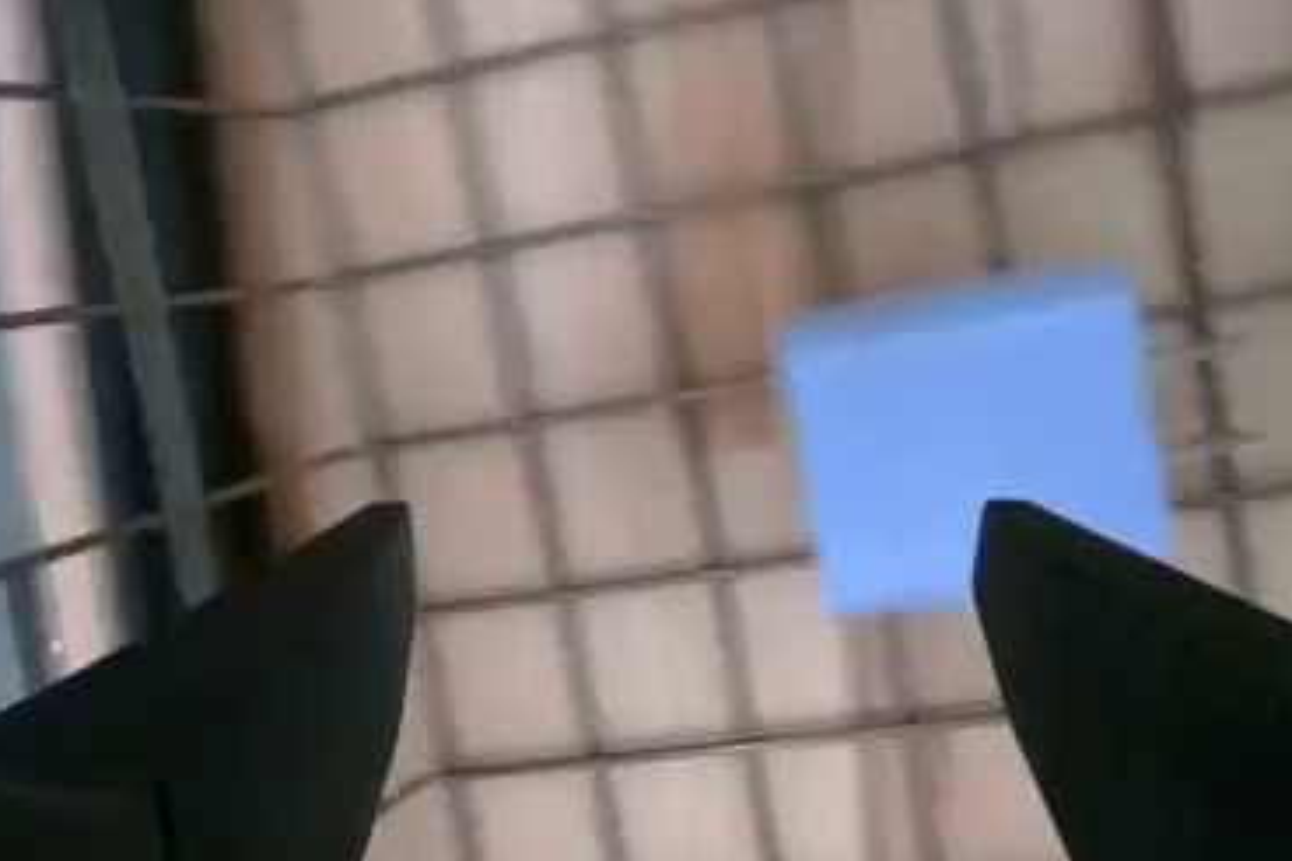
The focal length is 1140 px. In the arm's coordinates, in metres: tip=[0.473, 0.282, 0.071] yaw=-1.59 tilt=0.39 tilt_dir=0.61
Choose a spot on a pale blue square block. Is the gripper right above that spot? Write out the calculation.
Pale blue square block: pixel (964, 432)
Spot straight below the gripper: (775, 466)
Error right in the picture ≈ 0.027 m
Error up in the picture ≈ 0.009 m
Picture right, in the arm's axes = (cos(yaw), sin(yaw)) = (cos(-1.59), sin(-1.59)) = (-0.019, -1.000)
Picture up, in the arm's axes = (-sin(yaw), cos(yaw)) = (1.000, -0.019)
Move = error right * picture right + error up * picture up = 0.027 * (-0.019, -1.000) + 0.009 * (1.000, -0.019) = (0.008, -0.027) m
Goal = tip + move = (0.473, 0.282) + (0.008, -0.027) = (0.481, 0.255) m
Length of the move = sqrt(0.008^2 + (-0.027)^2) = 0.028 m
Lined up (within 0.02 m)? 0.028 >= 0.02, so no
